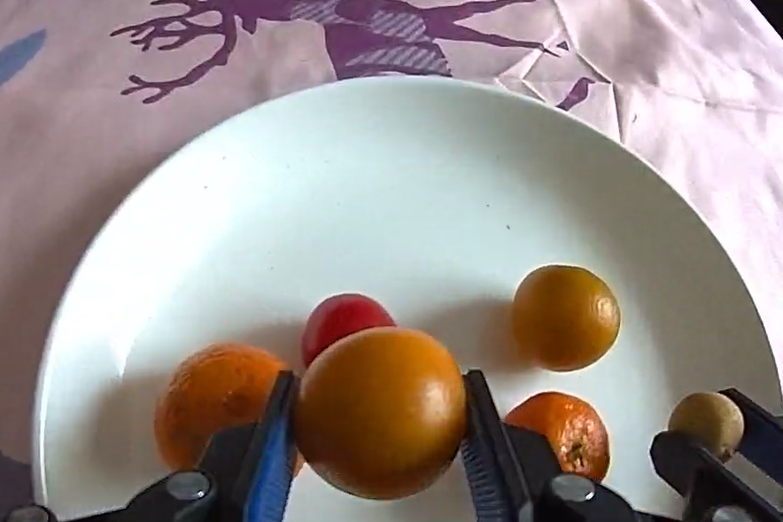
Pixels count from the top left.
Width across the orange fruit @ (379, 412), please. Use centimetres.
I'd say 3.4cm.

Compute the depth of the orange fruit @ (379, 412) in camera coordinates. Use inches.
The camera is 3.9in from the orange fruit @ (379, 412).

